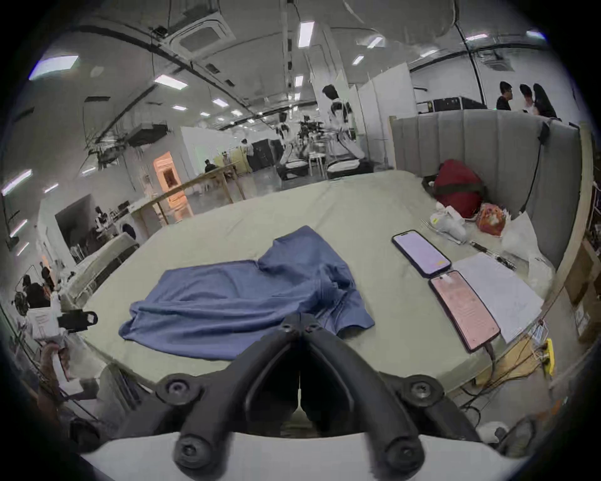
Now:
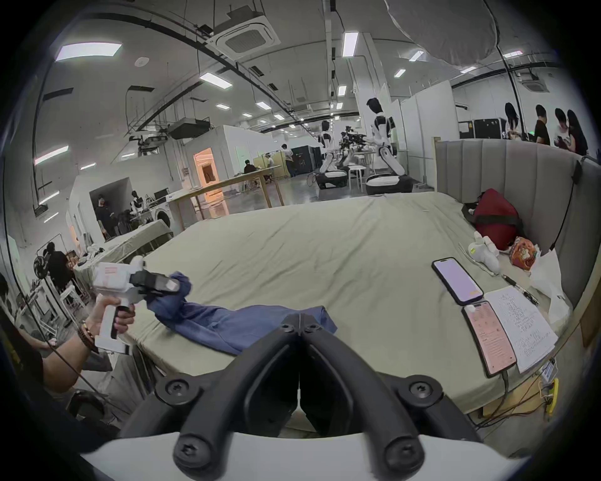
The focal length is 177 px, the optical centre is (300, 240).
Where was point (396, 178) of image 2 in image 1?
[357, 161]
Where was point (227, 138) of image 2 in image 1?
[185, 139]
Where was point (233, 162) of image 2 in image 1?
[194, 164]
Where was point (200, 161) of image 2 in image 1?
[160, 166]
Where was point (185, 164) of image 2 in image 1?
[146, 172]
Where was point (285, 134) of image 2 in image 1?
[244, 130]
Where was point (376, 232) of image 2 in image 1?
[334, 215]
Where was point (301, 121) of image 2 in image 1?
[260, 115]
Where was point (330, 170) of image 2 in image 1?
[291, 160]
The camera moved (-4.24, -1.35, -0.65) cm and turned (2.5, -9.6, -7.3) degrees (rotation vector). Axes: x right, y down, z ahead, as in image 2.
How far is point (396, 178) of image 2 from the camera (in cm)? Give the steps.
In image 1: (357, 161)
Lens distortion: too large to triangulate
Depth by eye ~ 218.1 cm
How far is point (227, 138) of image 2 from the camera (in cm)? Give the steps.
In image 1: (185, 139)
Lens distortion: too large to triangulate
Depth by eye ~ 604.3 cm
